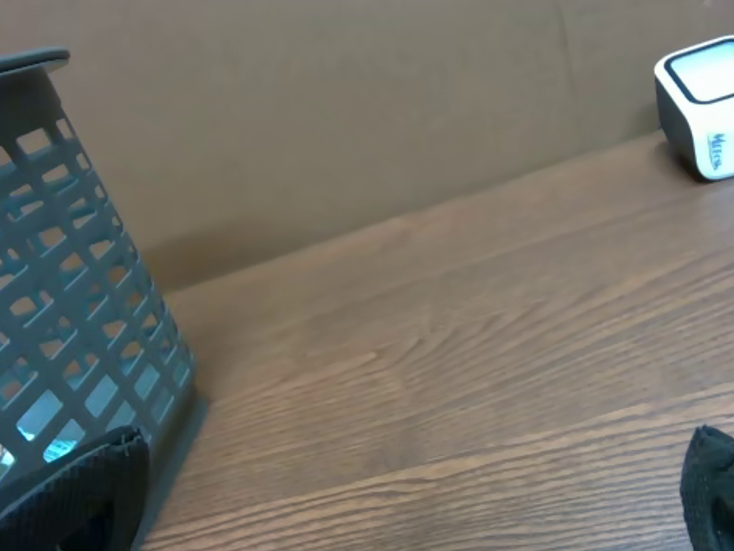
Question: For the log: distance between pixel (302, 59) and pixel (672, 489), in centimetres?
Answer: 57.4

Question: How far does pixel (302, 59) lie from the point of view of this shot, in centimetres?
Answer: 57.0

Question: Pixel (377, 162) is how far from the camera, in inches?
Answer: 24.3

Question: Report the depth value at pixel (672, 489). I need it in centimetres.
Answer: 8.3

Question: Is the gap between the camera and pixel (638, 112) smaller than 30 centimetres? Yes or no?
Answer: no

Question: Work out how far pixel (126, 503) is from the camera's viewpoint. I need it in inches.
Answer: 3.6

